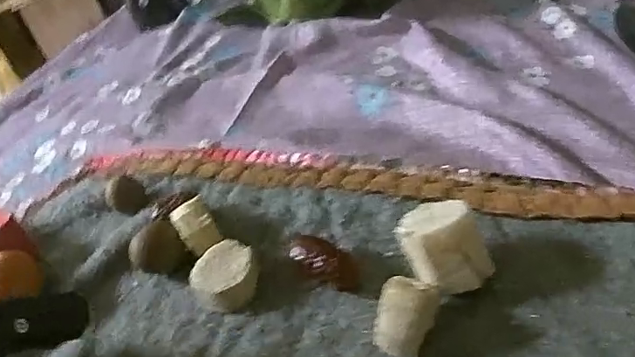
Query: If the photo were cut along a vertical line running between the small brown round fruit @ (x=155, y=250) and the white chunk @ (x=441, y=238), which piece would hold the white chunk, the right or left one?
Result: right
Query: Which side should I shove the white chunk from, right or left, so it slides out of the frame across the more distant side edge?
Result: right
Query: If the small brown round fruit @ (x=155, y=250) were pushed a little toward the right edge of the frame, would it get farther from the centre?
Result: no
